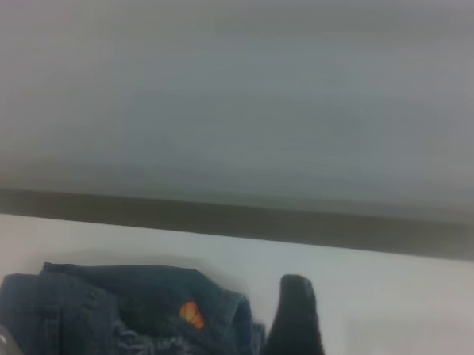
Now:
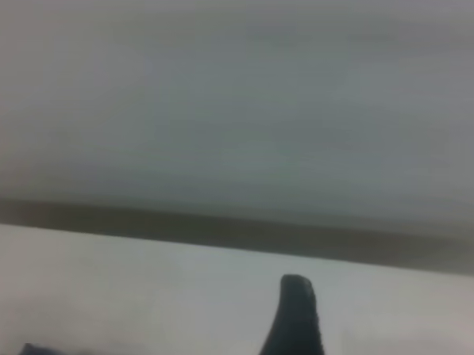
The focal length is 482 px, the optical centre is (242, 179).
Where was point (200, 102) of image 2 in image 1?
[199, 86]
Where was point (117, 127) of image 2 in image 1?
[115, 113]
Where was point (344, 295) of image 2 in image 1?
[350, 284]
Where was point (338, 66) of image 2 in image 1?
[344, 46]
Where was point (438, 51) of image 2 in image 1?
[450, 28]
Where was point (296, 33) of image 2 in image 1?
[299, 11]
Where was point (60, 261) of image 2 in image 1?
[60, 252]
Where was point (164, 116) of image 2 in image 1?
[163, 102]
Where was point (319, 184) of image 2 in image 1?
[324, 170]
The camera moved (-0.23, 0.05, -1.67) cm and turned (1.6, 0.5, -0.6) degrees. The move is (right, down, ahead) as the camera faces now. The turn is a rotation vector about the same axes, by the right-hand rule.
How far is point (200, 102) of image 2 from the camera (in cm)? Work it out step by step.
Match in image 1: (199, 86)
Lens distortion: small
With the camera's turn undone = (199, 86) rotated by (-1.6, -0.5, 0.6) degrees = (196, 99)
Parallax in x = 196 − 200 = -4 px, too small to triangulate
Estimated depth ≈ 47.5 cm
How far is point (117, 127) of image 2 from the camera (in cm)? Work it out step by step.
Match in image 1: (115, 113)
Lens distortion: small
With the camera's turn undone = (115, 113) rotated by (-1.6, -0.5, 0.6) degrees = (112, 125)
Parallax in x = 112 − 117 = -5 px, too small to triangulate
Estimated depth ≈ 52.7 cm
